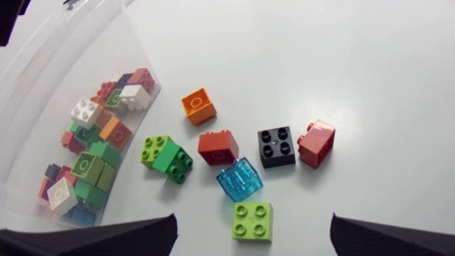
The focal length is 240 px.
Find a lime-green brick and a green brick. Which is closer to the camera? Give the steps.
Lime-green brick: at (153, 143), depth ≈ 25.8 cm
Green brick: at (252, 224), depth ≈ 19.6 cm
Depths: 19.6 < 25.8
Answer: green brick
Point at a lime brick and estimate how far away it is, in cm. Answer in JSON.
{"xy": [87, 168], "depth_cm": 22.5}
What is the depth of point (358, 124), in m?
0.237
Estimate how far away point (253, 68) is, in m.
0.305
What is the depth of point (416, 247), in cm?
4.8
